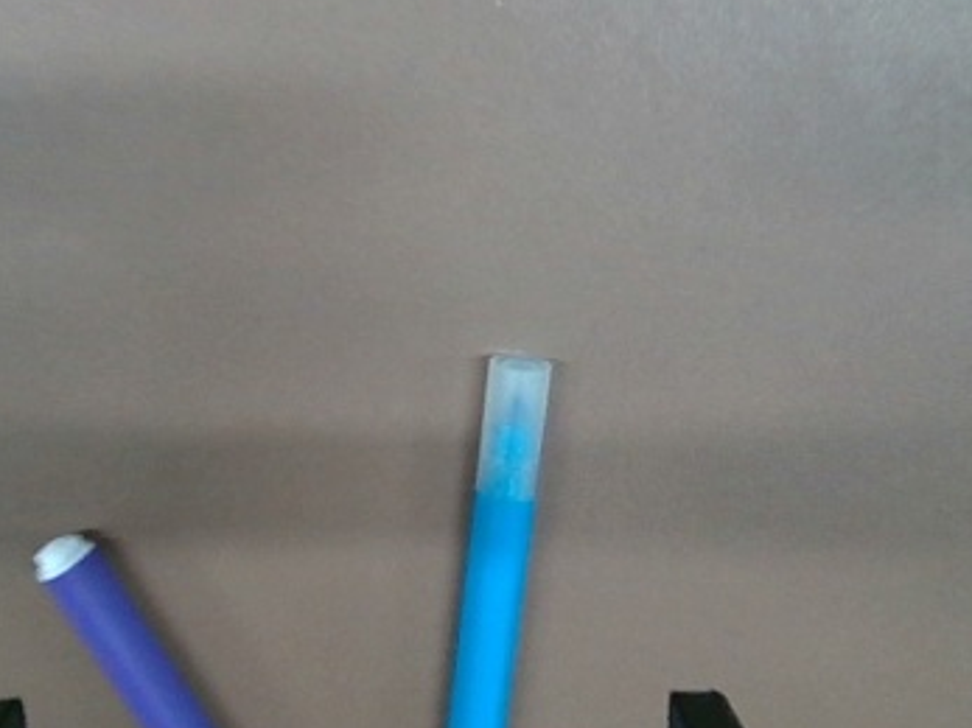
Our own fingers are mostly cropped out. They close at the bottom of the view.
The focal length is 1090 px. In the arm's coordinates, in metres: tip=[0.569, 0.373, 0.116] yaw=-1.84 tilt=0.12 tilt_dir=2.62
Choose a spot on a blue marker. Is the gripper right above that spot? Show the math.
Blue marker: at (500, 597)
Spot straight below the gripper: (387, 442)
Error right in the image ≈ 0.028 m
Error up in the image ≈ -0.039 m
Image right, in the arm's axes = (cos(yaw), sin(yaw)) = (cos(-1.84), sin(-1.84)) = (-0.266, -0.964)
Image up, in the arm's axes = (-sin(yaw), cos(yaw)) = (0.964, -0.266)
Move = error right × image right + error up × image up = 0.028 × (-0.266, -0.964) + (-0.039) × (0.964, -0.266) = (-0.045, -0.017) m
New position = tip + move = (0.569, 0.373) + (-0.045, -0.017) = (0.524, 0.356) m
Length of the move = √((-0.045)² + (-0.017)²) = 0.048 m
Lined up (within 0.02 m)? 0.048 ≥ 0.02, so no
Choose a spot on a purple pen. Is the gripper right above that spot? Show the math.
Purple pen: at (169, 718)
Spot straight below the gripper: (387, 442)
Error right in the image ≈ -0.059 m
Error up in the image ≈ -0.072 m
Image right, in the arm's axes = (cos(yaw), sin(yaw)) = (cos(-1.84), sin(-1.84)) = (-0.266, -0.964)
Image up, in the arm's axes = (-sin(yaw), cos(yaw)) = (0.964, -0.266)
Move = error right × image right + error up × image up = -0.059 × (-0.266, -0.964) + (-0.072) × (0.964, -0.266) = (-0.054, 0.076) m
New position = tip + move = (0.569, 0.373) + (-0.054, 0.076) = (0.515, 0.449) m
Length of the move = √((-0.054)² + 0.076²) = 0.093 m
Lined up (within 0.02 m)? 0.093 ≥ 0.02, so no
